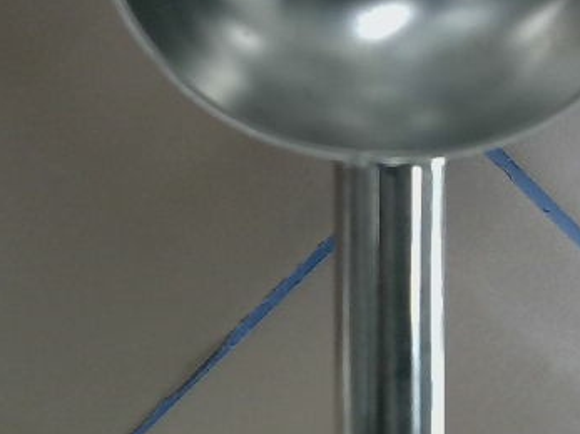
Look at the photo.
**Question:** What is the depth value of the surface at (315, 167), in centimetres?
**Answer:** 43.8 cm.

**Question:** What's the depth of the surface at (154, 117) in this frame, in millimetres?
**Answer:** 390 mm.

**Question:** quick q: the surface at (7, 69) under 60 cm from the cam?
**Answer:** Yes.

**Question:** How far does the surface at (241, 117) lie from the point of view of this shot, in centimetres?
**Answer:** 13.2 cm.

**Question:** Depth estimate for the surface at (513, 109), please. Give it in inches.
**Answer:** 5.4 in.

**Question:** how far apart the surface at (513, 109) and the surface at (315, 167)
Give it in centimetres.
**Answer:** 30.1 cm.

